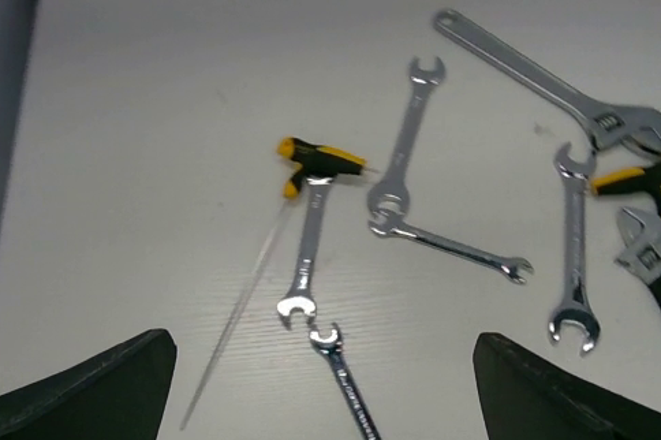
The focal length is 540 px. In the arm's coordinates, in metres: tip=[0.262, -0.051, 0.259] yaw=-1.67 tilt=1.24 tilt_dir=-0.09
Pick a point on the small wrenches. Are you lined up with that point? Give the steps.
Small wrenches: pixel (362, 417)
Going straight down, the gripper lands at: (350, 426)
Offset right in the image ≈ 0.009 m
Offset up in the image ≈ 0.006 m
Image right, in the arm's axes = (cos(yaw), sin(yaw)) = (cos(-1.67), sin(-1.67)) = (-0.099, -0.995)
Image up, in the arm's axes = (-sin(yaw), cos(yaw)) = (0.995, -0.099)
Move = offset right * image right + offset up * image up = 0.009 * (-0.099, -0.995) + 0.006 * (0.995, -0.099) = (0.005, -0.010) m
New position = tip + move = (0.262, -0.051) + (0.005, -0.010) = (0.267, -0.061) m
Distance to move = sqrt(0.005^2 + (-0.010)^2) = 0.011 m
Lined up (within 0.02 m)? 0.011 < 0.02, so yes
